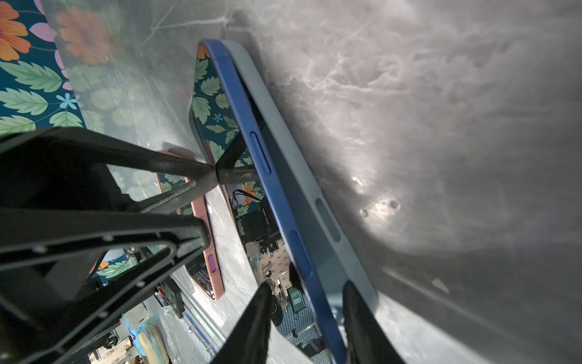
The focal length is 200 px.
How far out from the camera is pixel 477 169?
62mm

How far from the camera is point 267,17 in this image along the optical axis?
0.294ft

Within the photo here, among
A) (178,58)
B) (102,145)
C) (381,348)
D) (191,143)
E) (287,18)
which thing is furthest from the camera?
(191,143)

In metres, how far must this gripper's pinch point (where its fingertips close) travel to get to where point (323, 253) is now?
0.019

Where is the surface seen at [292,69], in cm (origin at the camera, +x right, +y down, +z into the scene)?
(-0.5, -4.4, 9.0)

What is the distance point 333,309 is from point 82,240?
10.4cm

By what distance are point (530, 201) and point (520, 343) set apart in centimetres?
4.8

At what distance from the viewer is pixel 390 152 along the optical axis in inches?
2.97

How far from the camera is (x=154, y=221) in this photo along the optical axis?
0.080 meters

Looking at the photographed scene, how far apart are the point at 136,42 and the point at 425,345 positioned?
0.281 m

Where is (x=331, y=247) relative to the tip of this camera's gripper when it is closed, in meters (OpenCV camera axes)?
(0.014, -0.019, 0.001)

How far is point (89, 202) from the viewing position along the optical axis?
118mm

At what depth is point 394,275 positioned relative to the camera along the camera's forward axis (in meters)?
0.090

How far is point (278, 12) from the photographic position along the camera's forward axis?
86 mm

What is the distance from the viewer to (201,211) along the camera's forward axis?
0.182m

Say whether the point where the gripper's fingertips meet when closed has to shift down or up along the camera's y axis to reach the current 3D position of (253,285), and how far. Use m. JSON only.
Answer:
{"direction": "down", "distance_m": 0.039}

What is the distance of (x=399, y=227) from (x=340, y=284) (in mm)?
39

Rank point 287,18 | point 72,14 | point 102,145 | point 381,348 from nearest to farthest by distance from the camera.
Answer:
point 381,348
point 287,18
point 102,145
point 72,14

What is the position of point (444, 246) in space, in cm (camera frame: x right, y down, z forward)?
(5.1, 2.4, 7.4)

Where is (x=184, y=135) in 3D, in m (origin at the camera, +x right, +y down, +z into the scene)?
(-0.102, -0.032, 0.172)

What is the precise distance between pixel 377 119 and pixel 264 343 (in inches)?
3.75

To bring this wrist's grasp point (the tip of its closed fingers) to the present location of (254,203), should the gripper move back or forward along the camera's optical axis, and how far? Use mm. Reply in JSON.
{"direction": "forward", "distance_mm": 25}

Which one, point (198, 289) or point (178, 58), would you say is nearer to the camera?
point (178, 58)

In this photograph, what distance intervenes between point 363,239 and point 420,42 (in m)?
0.073

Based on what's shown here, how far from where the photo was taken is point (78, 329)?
77 millimetres

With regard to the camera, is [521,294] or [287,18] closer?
[521,294]

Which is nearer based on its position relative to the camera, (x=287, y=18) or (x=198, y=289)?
(x=287, y=18)
